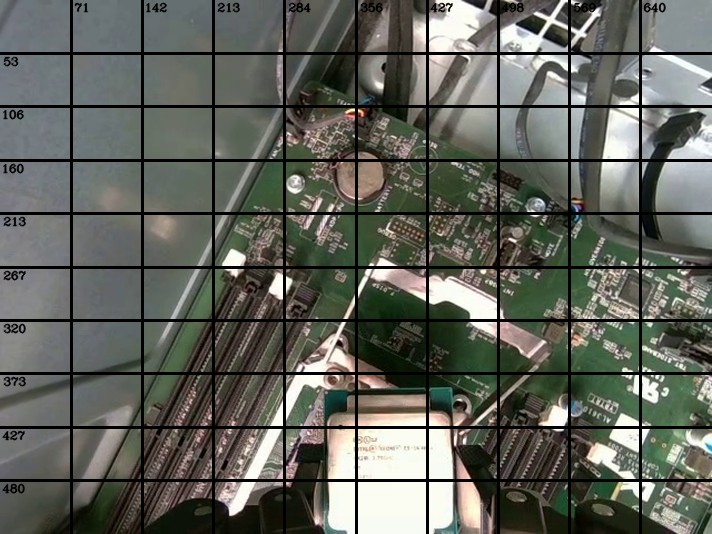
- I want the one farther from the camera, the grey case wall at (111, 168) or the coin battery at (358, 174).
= coin battery
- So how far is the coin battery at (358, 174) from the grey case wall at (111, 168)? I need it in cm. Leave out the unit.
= 9.8
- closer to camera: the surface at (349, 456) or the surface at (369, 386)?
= surface at (349, 456)
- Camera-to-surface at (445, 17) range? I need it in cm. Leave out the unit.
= 20.6
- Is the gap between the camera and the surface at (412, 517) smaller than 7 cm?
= no
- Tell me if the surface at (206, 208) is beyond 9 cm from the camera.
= yes
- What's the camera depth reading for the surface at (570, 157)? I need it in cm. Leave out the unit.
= 19.7
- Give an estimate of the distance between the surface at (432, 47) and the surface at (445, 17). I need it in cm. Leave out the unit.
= 1.6
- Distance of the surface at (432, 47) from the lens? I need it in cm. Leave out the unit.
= 20.6
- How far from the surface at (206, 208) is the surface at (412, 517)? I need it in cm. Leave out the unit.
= 12.7
